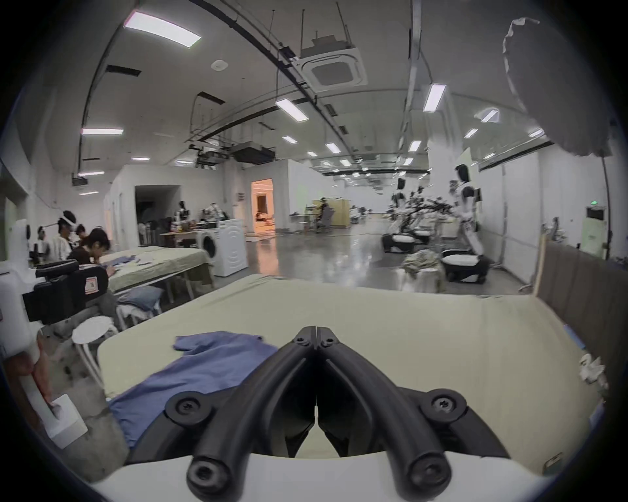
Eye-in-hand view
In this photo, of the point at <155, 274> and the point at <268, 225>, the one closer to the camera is the point at <155, 274>.
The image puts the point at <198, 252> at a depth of 6 feet.
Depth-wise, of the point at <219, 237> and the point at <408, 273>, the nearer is the point at <408, 273>.
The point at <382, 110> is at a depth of 18 feet.
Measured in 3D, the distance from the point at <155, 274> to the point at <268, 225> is 23 feet.
